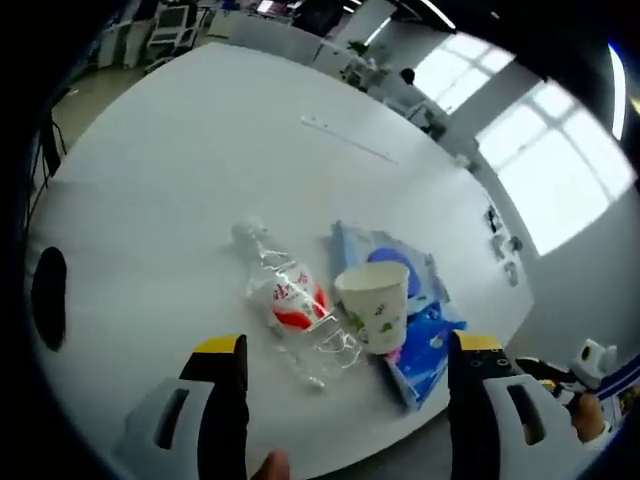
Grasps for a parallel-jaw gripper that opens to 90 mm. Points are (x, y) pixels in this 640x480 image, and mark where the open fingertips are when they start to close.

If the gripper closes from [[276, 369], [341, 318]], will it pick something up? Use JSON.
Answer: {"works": false, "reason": "slips"}

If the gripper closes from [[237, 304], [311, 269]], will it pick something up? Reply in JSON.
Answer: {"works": true}

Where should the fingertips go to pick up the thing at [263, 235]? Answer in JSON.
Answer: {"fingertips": [[235, 299], [317, 275]]}

